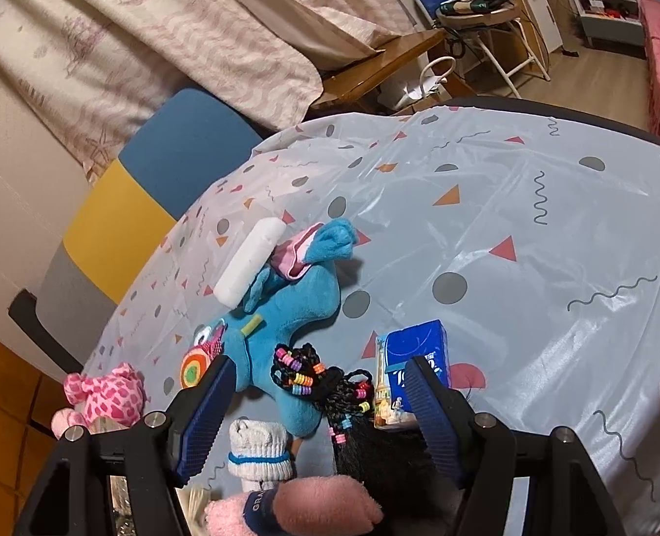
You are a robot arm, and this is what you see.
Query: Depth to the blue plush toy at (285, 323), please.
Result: 27.6 centimetres.
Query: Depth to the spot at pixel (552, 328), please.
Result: 16.3 centimetres.
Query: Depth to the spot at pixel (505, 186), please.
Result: 26.0 centimetres.
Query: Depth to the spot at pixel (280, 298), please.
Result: 28.2 centimetres.
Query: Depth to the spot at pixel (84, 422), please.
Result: 27.2 centimetres.
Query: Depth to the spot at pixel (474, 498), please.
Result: 4.4 centimetres.
